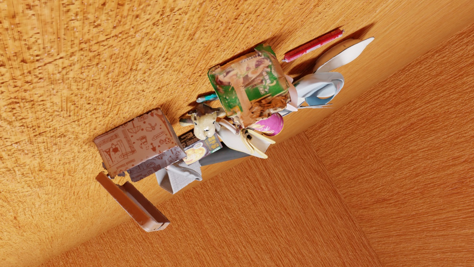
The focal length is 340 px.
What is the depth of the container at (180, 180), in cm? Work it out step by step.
Edge pixels: (159, 185), (200, 165)
True size across the line of sight ≈ 13.9 cm
Size in pixels = sqrt((200 - 159)^2 + (185 - 165)^2) = 46 px
Distance from the camera = focal length * true size / size in pixels = 340 * 13.9 / 46 = 102.7 cm
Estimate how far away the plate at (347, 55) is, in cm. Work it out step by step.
Edge pixels: (313, 68), (374, 37)
True size across the line of sight ≈ 17.9 cm
Size in pixels = sqrt((374 - 313)^2 + (68 - 37)^2) = 68 px
Distance from the camera = focal length * true size / size in pixels = 340 * 17.9 / 68 = 89.5 cm
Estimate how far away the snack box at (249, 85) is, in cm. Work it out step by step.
Edge pixels: (220, 102), (283, 71)
True size across the line of sight ≈ 12.5 cm
Size in pixels = sqrt((283 - 220)^2 + (102 - 71)^2) = 70 px
Distance from the camera = focal length * true size / size in pixels = 340 * 12.5 / 70 = 60.7 cm
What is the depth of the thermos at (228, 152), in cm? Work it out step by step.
Edge pixels: (200, 165), (250, 154)
True size across the line of sight ≈ 16.3 cm
Size in pixels = sqrt((250 - 200)^2 + (165 - 154)^2) = 51 px
Distance from the camera = focal length * true size / size in pixels = 340 * 16.3 / 51 = 108.7 cm
